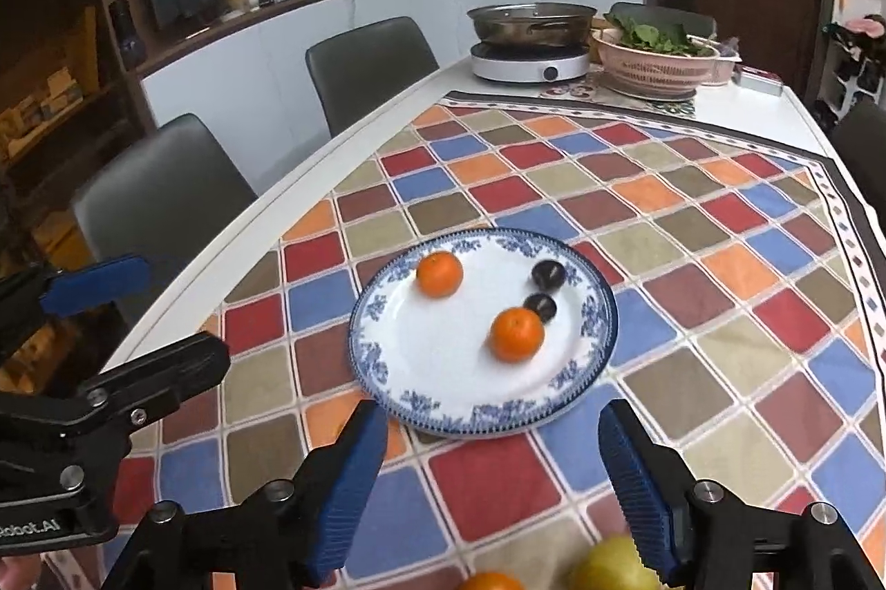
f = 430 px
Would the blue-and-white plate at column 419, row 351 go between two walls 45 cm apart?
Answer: Yes
